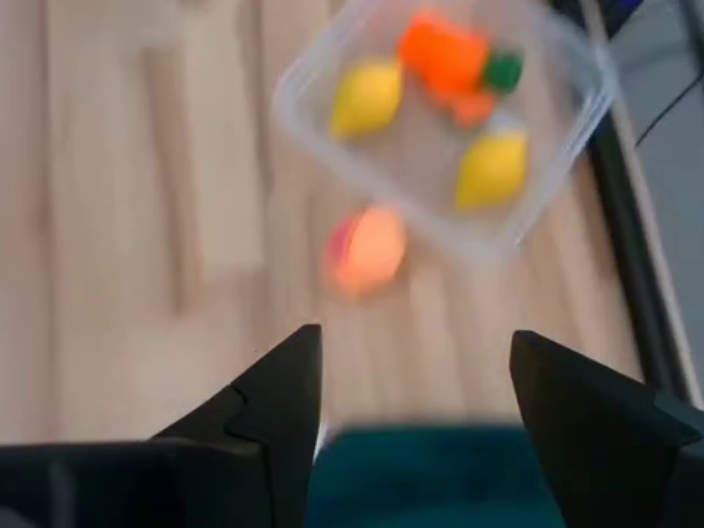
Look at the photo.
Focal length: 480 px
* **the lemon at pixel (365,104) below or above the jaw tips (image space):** Above.
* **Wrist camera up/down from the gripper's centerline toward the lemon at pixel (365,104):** Up.
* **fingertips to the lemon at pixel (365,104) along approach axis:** 242 mm.
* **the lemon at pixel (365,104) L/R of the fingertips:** Left.
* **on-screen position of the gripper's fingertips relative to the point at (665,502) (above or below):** Above.
